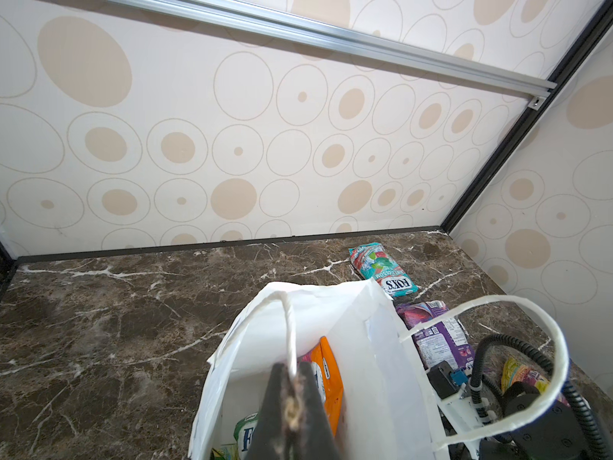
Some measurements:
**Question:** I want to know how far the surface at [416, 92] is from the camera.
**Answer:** about 57.6 centimetres

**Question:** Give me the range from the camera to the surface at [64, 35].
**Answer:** about 31.4 centimetres

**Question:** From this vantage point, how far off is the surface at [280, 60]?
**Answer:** about 43.5 centimetres

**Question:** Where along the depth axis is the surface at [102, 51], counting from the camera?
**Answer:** about 33.9 centimetres

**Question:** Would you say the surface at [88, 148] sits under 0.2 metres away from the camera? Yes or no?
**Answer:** no

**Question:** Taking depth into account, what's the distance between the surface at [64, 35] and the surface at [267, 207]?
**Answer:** about 42.9 centimetres

